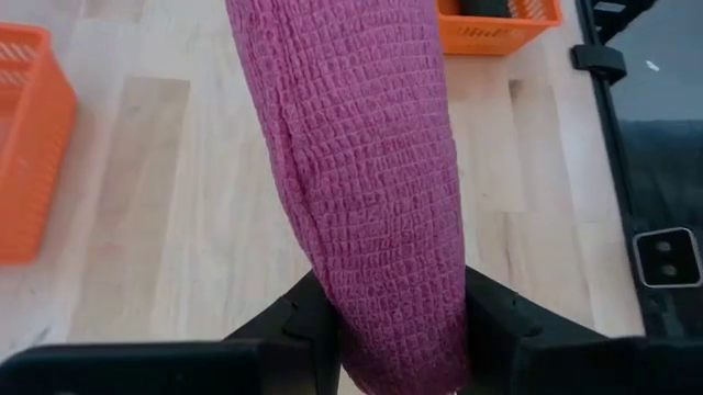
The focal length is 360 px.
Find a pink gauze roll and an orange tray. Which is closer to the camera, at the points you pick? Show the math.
Pink gauze roll: at (341, 56), depth ≈ 7.0 cm
Orange tray: at (37, 97), depth ≈ 21.7 cm
Depths: 7.0 < 21.7
Closer to the camera: pink gauze roll
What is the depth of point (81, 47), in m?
0.28
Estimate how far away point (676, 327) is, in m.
0.28
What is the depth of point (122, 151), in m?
0.27
